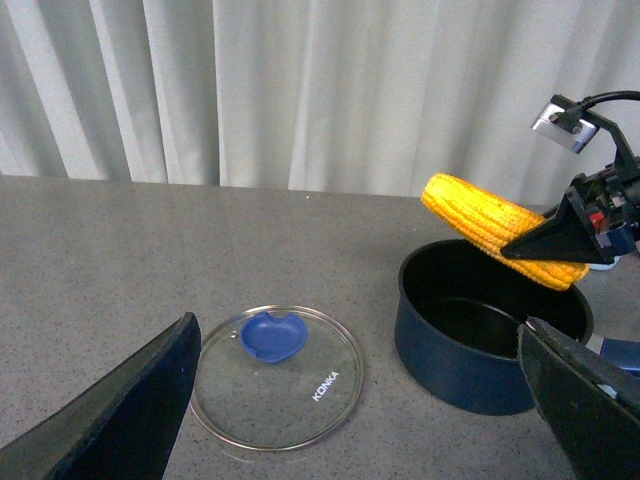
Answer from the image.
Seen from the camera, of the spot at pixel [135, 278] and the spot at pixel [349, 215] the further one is the spot at pixel [349, 215].
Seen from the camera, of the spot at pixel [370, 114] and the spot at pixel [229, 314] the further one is the spot at pixel [370, 114].
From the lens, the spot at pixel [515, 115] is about 0.63 m away.
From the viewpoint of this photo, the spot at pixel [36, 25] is 0.60 m away.
